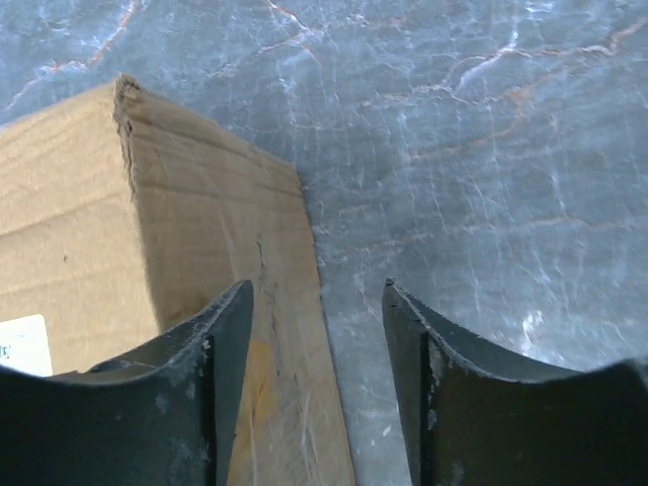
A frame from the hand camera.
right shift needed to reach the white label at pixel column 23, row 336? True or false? False
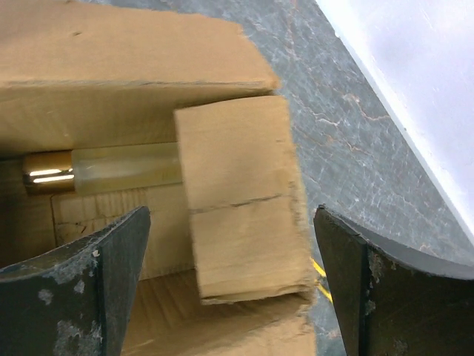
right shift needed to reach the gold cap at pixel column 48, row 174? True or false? False
